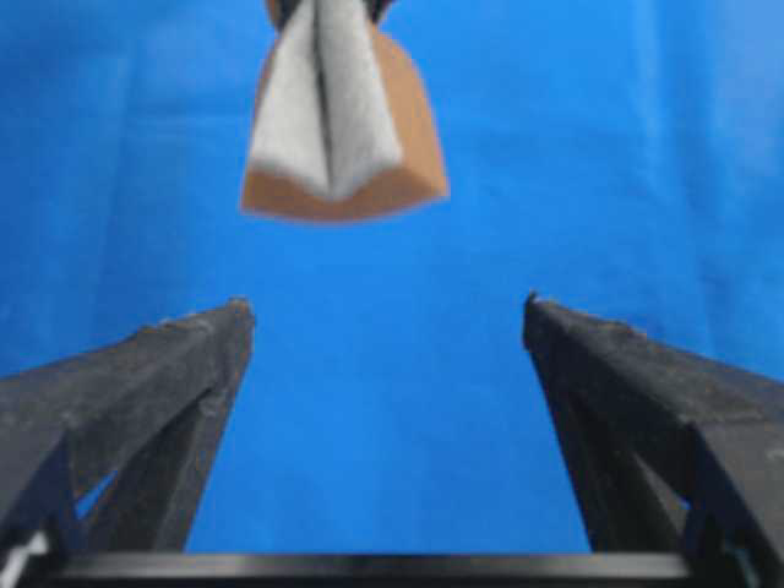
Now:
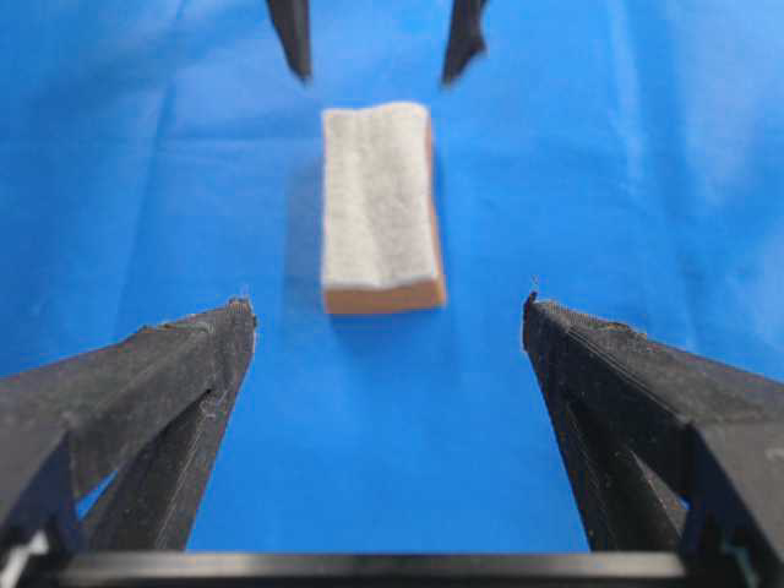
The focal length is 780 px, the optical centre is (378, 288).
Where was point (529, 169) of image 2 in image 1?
[536, 153]
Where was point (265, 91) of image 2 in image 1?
[245, 58]
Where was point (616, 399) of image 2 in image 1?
on the gripper
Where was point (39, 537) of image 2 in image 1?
on the gripper
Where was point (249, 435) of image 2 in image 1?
[239, 453]
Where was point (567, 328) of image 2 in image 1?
on the gripper
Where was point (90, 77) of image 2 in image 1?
[51, 41]
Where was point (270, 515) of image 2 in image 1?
[264, 540]
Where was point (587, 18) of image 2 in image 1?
out of view
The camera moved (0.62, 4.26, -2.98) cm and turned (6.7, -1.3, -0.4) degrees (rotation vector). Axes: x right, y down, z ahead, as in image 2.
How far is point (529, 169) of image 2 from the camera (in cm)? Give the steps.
Same point in image 1: (536, 153)
Lens distortion: small
With the camera's turn undone = (536, 153) rotated by (-6.7, 1.3, 0.4) degrees = (553, 246)
Shift in y = 246 - 169 = 77 px
Pixels from centre = 246 - 288 = -42 px
Depth = (focal length * move down - pixels from centre * move ahead) / shift = (780 * 4.26 - (-42) * (-2.98)) / 77 = (3322.8 - 125.16) / 77 = 3197.64 / 77 = 41.5 cm
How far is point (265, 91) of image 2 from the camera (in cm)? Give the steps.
Same point in image 1: (245, 58)
Lens distortion: small
With the camera's turn undone = (245, 58) rotated by (-6.7, 1.3, 0.4) degrees = (268, 154)
Shift in y = 154 - 91 = 63 px
Pixels from centre = 154 - 288 = -134 px
Depth = (focal length * move down - pixels from centre * move ahead) / shift = (780 * 4.26 - (-134) * (-2.98)) / 63 = (3322.8 - 399.32) / 63 = 2923.48 / 63 = 46.4 cm
